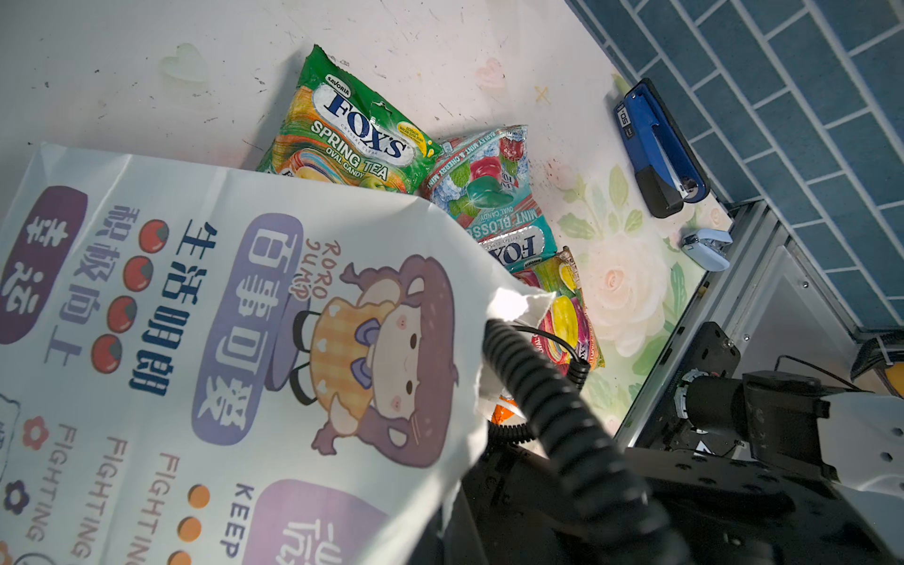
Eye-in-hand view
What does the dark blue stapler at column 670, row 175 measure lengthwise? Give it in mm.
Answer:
It measures roughly 143 mm.
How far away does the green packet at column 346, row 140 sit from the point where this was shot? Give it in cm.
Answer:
The depth is 26.9 cm.
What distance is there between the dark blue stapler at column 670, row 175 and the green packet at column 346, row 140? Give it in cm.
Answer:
That's roughly 39.0 cm.
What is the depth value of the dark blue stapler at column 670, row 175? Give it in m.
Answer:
It's 0.397 m away.
